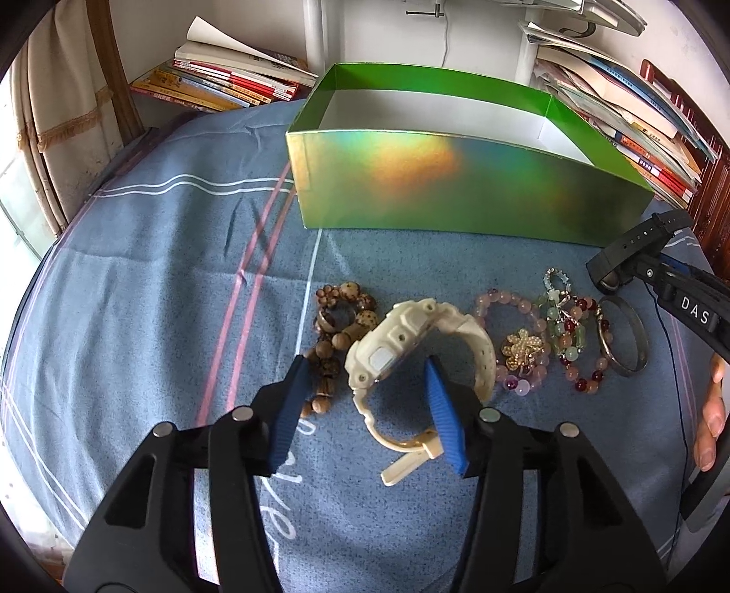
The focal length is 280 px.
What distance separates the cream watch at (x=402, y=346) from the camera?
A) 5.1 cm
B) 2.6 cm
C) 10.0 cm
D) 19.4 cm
C
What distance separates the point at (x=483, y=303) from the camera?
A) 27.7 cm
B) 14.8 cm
B
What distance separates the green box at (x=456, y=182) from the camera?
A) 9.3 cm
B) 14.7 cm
B
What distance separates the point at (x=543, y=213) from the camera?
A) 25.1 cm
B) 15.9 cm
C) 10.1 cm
B
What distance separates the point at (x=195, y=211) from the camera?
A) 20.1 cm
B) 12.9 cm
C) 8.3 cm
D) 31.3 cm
A
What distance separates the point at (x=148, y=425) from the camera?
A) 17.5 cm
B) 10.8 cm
B
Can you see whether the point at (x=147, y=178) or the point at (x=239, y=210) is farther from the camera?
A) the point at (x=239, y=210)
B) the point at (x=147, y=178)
B
